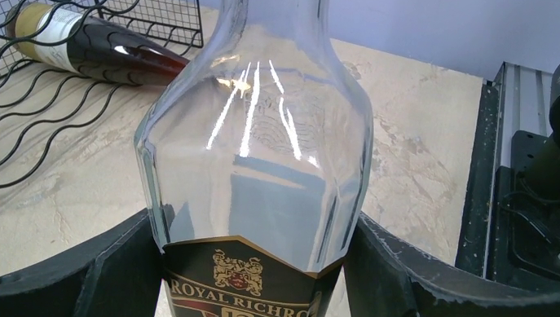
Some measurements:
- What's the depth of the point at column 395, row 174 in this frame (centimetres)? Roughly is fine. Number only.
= 37
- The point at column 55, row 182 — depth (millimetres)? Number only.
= 332
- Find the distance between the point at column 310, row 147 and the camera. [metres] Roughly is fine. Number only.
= 0.08
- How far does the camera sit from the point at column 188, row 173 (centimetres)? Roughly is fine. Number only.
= 8
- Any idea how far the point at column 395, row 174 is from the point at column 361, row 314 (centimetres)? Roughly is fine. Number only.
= 28
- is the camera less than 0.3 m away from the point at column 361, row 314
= Yes.
